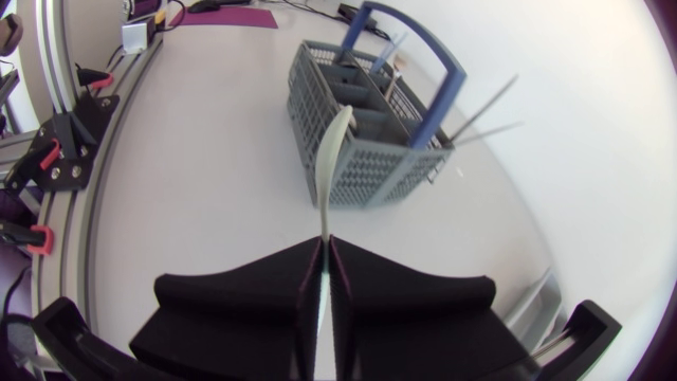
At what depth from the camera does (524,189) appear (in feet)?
1.729

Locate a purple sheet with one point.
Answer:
(229, 16)

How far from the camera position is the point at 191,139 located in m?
0.287

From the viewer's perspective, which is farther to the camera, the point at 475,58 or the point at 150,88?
the point at 475,58

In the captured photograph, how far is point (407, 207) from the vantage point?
0.343m

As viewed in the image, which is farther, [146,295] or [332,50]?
[332,50]

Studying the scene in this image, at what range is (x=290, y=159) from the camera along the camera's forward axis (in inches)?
12.76

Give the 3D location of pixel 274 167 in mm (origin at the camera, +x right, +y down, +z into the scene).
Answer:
(-70, -14, 306)

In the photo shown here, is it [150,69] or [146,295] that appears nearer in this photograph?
[146,295]

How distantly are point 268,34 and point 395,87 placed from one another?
455 mm

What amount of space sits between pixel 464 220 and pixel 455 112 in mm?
454

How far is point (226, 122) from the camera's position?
1.071 ft

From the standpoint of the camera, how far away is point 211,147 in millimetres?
289

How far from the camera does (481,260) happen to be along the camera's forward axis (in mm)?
328

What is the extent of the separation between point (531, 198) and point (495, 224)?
25.8cm

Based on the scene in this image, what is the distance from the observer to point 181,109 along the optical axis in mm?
312

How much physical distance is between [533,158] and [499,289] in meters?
0.423

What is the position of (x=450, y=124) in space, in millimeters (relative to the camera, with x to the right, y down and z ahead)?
(337, -150, 598)
